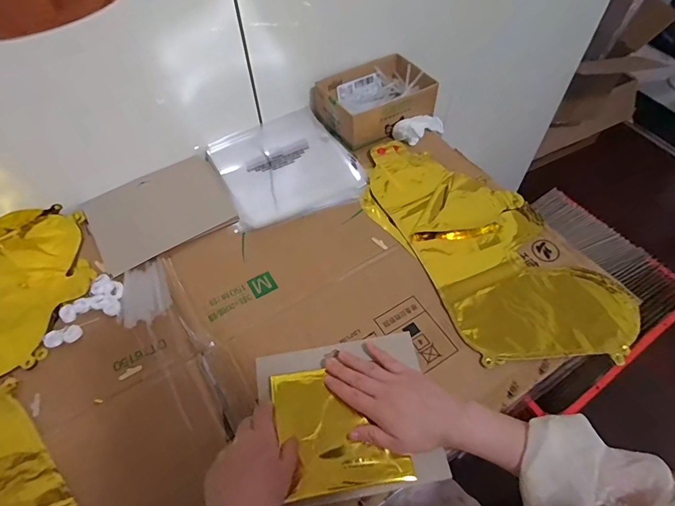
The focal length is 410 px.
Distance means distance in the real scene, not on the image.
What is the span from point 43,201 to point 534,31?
1.23 meters

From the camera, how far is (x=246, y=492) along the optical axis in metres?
0.36

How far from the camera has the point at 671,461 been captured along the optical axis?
1385 millimetres

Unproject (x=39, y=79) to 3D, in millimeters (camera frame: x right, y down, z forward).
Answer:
(-416, -243, 567)

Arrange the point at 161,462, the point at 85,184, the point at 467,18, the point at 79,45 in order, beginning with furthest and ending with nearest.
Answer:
the point at 467,18 > the point at 85,184 > the point at 79,45 > the point at 161,462

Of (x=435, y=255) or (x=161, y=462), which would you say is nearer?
(x=161, y=462)

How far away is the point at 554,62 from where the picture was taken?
3.784 ft

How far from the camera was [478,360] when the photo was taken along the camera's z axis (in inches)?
19.52

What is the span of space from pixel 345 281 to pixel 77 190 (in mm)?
458

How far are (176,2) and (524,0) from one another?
0.93m

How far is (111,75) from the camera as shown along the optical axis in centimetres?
61.8

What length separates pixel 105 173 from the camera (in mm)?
668

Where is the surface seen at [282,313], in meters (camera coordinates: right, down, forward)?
(-0.073, 0.080, 0.541)

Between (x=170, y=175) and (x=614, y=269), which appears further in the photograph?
(x=614, y=269)

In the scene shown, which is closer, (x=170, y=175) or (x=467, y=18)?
(x=170, y=175)

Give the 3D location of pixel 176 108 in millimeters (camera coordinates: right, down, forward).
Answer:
(-274, -245, 688)

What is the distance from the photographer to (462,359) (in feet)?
1.63

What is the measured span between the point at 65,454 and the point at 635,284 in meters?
1.05

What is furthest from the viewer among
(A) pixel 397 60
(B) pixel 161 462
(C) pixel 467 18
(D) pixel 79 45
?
(C) pixel 467 18

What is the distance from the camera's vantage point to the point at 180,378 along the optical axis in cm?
48.5

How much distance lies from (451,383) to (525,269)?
0.662 feet

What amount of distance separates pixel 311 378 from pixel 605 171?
1.80 meters

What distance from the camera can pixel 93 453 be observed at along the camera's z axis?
0.44 m
